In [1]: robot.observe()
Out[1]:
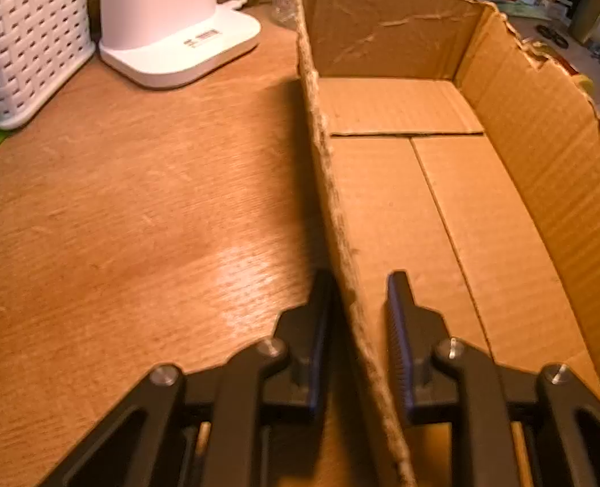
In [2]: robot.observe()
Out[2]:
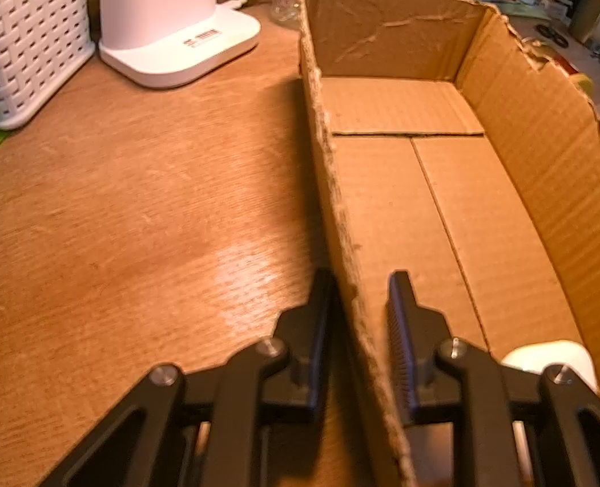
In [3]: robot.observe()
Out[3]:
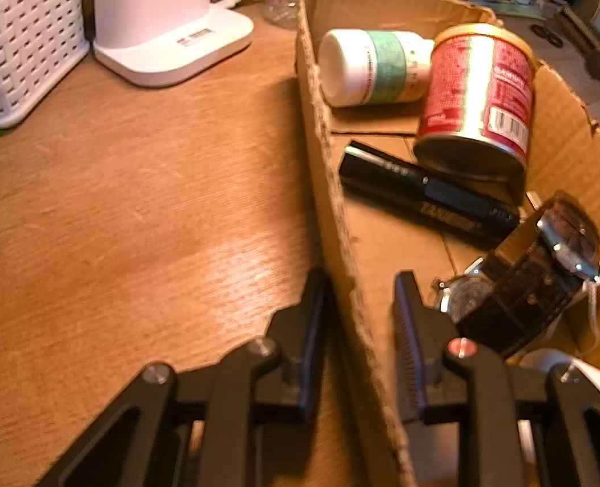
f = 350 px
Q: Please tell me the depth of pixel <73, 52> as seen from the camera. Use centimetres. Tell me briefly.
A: It's about 17.7 cm away.
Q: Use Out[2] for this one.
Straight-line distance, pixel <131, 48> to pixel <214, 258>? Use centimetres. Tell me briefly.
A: About 15.7 cm.
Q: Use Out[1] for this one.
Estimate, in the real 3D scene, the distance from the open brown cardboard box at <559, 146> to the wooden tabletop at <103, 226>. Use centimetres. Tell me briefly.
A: I get 21.6 cm.
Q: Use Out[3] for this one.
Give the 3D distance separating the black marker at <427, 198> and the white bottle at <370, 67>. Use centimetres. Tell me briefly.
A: roughly 6.9 cm
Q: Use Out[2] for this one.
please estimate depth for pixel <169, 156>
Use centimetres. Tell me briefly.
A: 15.9 cm or so.
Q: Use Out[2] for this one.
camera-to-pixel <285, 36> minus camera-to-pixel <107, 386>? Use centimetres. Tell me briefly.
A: About 12.4 cm.
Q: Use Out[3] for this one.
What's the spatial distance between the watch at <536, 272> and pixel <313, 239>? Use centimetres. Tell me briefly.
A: About 8.9 cm, straight-line.
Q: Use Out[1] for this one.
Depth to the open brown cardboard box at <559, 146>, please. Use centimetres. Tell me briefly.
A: 13.2 cm from the camera.
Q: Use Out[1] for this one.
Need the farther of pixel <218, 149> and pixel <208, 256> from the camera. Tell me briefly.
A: I think pixel <218, 149>.
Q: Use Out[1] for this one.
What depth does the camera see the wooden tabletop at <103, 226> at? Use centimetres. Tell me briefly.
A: I'd say 13.6 cm.
